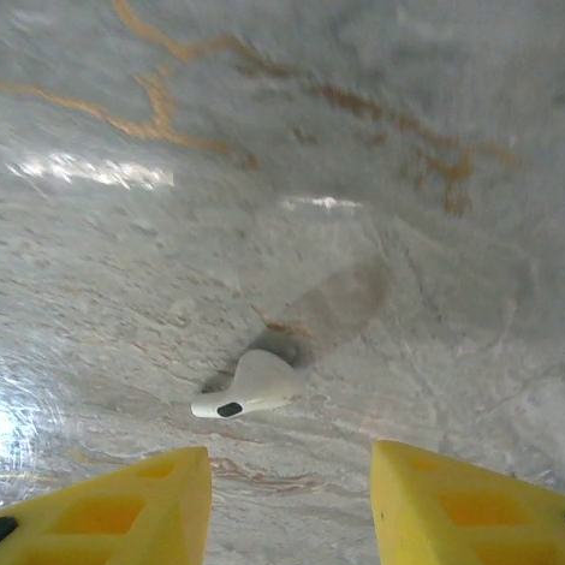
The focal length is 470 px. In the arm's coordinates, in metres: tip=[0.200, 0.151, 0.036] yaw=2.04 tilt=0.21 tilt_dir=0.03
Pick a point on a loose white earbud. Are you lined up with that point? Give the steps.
Loose white earbud: at (253, 385)
Spot straight below the gripper: (297, 381)
Offset right in the image ≈ -0.010 m
Offset up in the image ≈ 0.002 m
Image right, in the arm's axes = (cos(yaw), sin(yaw)) = (cos(2.04), sin(2.04)) = (-0.452, 0.892)
Image up, in the arm's axes = (-sin(yaw), cos(yaw)) = (-0.892, -0.452)
Move = offset right × image right + offset up × image up = -0.010 × (-0.452, 0.892) + 0.002 × (-0.892, -0.452) = (0.003, -0.010) m
Goal = tip + move = (0.200, 0.151) + (0.003, -0.010) = (0.203, 0.141) m
Distance to move = √(0.003² + (-0.010)²) = 0.010 m
Lined up (within 0.02 m)? 0.010 < 0.02, so yes
